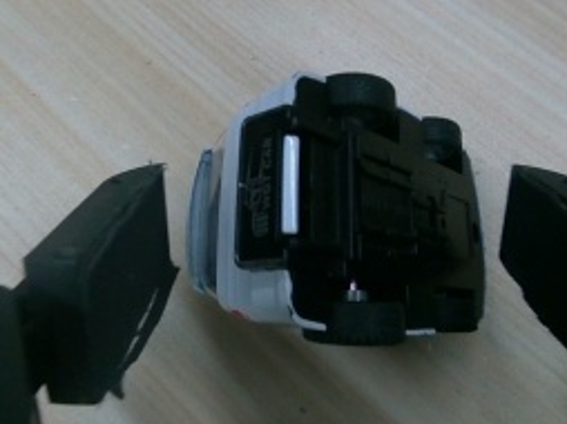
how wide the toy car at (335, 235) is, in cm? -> 5.3 cm
